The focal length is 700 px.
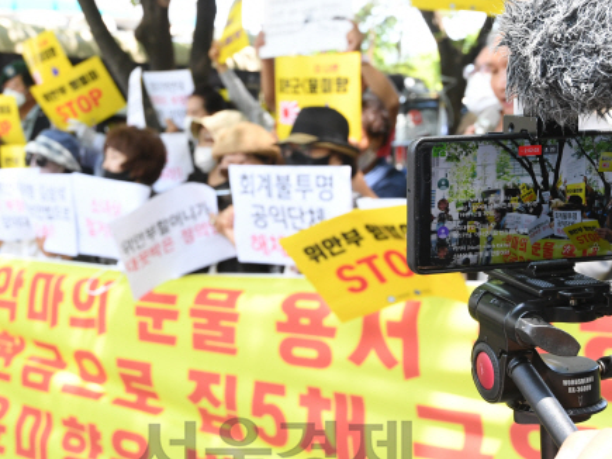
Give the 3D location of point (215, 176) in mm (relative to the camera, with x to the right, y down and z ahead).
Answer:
(-382, -224, 2950)

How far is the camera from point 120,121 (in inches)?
217

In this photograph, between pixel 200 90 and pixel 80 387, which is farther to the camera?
pixel 200 90

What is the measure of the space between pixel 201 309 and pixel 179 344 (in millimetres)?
160

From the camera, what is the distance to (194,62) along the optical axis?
16.0 ft

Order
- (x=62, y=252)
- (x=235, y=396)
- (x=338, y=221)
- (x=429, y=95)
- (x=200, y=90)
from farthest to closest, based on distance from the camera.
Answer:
1. (x=429, y=95)
2. (x=200, y=90)
3. (x=62, y=252)
4. (x=235, y=396)
5. (x=338, y=221)

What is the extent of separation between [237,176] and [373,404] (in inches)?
37.4

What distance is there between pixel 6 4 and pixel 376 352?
42.3 metres

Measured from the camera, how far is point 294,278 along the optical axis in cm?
231

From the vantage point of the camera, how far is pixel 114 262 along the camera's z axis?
3258 millimetres

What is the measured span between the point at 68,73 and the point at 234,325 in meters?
2.36

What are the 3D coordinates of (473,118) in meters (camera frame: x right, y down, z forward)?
(0.99, -0.65, 4.19)

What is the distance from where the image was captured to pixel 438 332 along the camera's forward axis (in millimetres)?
2021

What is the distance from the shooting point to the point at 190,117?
3970 mm

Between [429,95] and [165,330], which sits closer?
[165,330]

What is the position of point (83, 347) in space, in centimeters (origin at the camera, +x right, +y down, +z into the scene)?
(-86, 46, 268)

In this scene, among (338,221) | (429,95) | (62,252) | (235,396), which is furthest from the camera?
(429,95)

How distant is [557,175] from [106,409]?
6.81ft

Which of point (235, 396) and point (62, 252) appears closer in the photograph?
point (235, 396)

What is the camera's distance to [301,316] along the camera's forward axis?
2214mm

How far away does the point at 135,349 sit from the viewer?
8.37 ft

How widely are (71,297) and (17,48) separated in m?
5.41

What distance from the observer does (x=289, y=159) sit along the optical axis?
9.50ft
